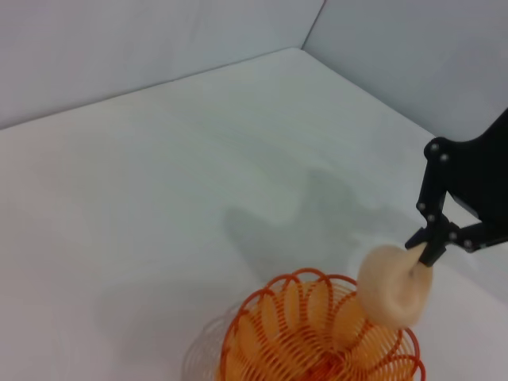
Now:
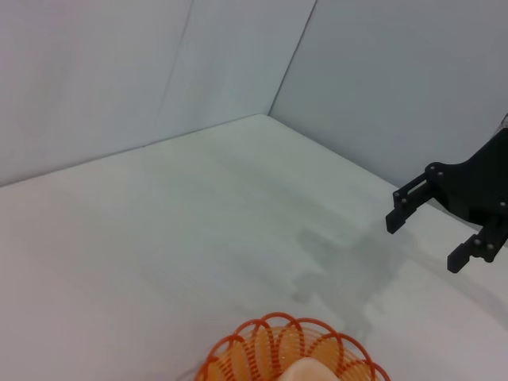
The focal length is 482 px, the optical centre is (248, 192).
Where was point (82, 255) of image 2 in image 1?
[113, 195]
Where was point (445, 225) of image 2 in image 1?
hidden
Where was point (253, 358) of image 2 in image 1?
[282, 311]
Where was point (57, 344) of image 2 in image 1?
[90, 286]
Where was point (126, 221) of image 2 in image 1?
[156, 162]
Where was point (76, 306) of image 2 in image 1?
[108, 248]
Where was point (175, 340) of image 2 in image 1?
[204, 287]
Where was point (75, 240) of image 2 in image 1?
[106, 179]
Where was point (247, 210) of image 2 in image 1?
[277, 154]
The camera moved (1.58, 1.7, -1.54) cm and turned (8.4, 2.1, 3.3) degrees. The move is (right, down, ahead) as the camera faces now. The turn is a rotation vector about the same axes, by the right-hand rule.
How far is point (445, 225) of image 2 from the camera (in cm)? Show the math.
Same point in image 1: hidden, so can't triangulate
Depth ≈ 83.3 cm
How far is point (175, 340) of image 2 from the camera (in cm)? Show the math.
Same point in image 1: (204, 287)
Lens distortion: small
With the camera's turn undone = (204, 287) rotated by (-8.4, -2.1, -3.3) degrees = (192, 367)
Disparity in y = 367 − 340 = 27 px
Pixels from centre = 367 − 192 = 175 px
Depth = (focal length × move down − pixels from centre × move ahead) ÷ disparity = (482 × 1.7 − 175 × (-1.54)) ÷ 27 = (819.4 − (-269.5)) ÷ 27 = 1088.9 ÷ 27 = 40.3 cm
